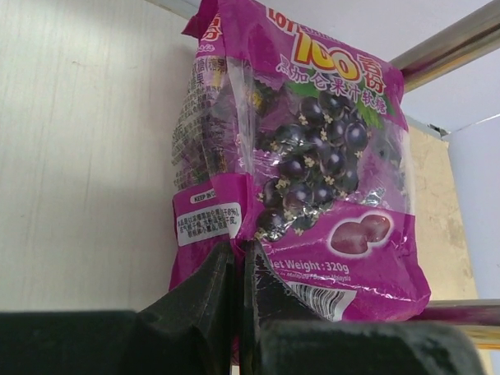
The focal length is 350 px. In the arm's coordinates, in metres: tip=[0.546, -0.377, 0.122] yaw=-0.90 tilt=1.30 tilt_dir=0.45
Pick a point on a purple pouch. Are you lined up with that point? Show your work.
Purple pouch: at (291, 157)
Going straight down, the gripper lands at: (200, 261)
Error right in the picture ≈ 0.011 m
Error up in the picture ≈ 0.038 m
Picture right, in the arm's axes = (cos(yaw), sin(yaw)) = (cos(-0.90), sin(-0.90)) = (0.622, -0.783)
Picture up, in the arm's axes = (-sin(yaw), cos(yaw)) = (0.783, 0.622)
Move = error right × picture right + error up × picture up = 0.011 × (0.622, -0.783) + 0.038 × (0.783, 0.622) = (0.037, 0.015) m
Target = tip + move = (0.546, -0.377) + (0.037, 0.015) = (0.583, -0.362) m
Distance to move = √(0.037² + 0.015²) = 0.040 m
Lined up (within 0.02 m)? 0.040 ≥ 0.02, so no
